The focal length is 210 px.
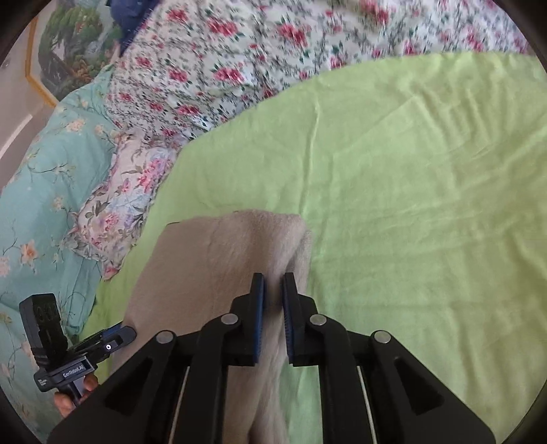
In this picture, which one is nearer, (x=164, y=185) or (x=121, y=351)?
(x=121, y=351)

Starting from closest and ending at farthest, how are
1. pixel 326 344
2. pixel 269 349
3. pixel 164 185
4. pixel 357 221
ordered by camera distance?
pixel 326 344 → pixel 269 349 → pixel 357 221 → pixel 164 185

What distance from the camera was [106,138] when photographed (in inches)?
18.21

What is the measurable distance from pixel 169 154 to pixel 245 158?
1.089 ft

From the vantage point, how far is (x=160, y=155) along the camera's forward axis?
49.9 centimetres

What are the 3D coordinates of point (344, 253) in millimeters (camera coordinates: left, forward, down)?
(-57, 162, 20)

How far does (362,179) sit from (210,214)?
0.703ft

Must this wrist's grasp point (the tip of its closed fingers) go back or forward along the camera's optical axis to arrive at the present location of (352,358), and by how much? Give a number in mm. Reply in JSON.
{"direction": "back", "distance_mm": 73}

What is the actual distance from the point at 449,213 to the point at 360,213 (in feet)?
0.261

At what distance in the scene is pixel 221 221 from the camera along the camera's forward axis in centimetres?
18.3

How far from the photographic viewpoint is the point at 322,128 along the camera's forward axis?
0.767 feet

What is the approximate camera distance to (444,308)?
0.097 meters

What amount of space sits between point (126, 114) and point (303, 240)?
0.632m

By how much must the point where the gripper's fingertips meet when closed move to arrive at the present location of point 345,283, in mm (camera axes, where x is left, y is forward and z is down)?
(-54, 19, 6)

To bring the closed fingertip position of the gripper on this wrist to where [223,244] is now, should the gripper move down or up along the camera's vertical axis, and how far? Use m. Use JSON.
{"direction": "up", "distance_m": 0.024}

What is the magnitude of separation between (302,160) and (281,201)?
0.056 m

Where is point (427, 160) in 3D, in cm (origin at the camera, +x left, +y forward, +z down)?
(-14.5, 15.0, -6.3)

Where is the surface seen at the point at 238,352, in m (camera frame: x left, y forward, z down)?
(0.012, 0.064, 0.043)

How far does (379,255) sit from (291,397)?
0.123m

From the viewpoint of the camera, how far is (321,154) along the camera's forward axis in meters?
0.221

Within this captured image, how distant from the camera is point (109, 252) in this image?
455 mm

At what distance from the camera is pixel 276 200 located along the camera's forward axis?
23.4cm

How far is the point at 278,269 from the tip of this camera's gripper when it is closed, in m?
0.011

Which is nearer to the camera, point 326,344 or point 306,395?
point 326,344

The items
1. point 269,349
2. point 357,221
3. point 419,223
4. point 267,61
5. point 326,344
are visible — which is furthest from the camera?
point 267,61

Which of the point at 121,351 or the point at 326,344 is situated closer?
the point at 326,344

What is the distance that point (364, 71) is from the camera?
0.231 meters
